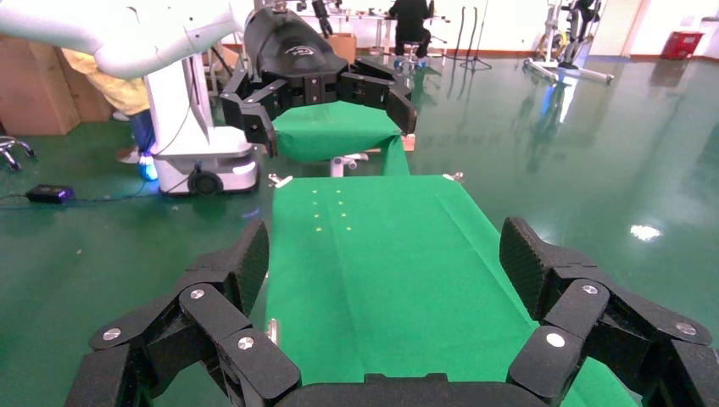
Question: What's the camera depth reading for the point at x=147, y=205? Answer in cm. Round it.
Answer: 186 cm

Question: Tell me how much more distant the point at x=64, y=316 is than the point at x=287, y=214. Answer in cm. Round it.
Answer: 32 cm

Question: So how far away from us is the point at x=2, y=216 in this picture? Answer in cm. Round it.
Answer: 178 cm

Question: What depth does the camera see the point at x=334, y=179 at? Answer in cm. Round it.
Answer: 110 cm

